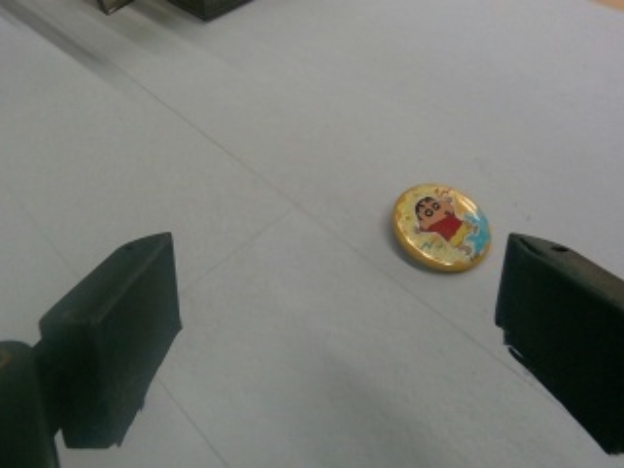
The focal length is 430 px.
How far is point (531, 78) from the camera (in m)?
0.262
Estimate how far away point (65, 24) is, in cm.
29.7
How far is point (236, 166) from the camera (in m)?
0.215
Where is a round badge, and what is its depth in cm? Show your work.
Pixel: (439, 221)
Endpoints: (398, 199), (484, 256)
Size in pixels = √((484 - 398)² + (256 - 199)²) = 103 px
Physical size ≈ 4.4 cm
Depth = focal length · physical size / size in pixels = 430 · 4.4 / 103 = 18.4 cm
